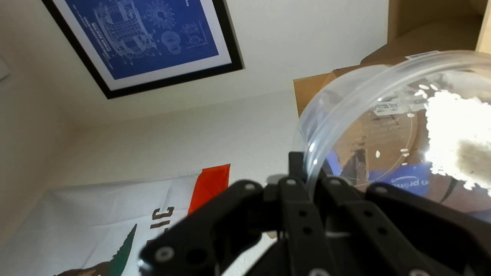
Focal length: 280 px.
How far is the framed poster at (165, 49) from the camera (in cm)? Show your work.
True span ~ 79.0 cm
Endpoints: (73, 49), (239, 49)
Apparent span = 239 - 73 = 166 px
Depth = focal length * true span / apparent span = 280 * 79.0 / 166 = 133.3 cm
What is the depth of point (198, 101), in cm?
148.4
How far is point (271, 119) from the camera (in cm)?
126.8
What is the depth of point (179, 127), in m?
1.39
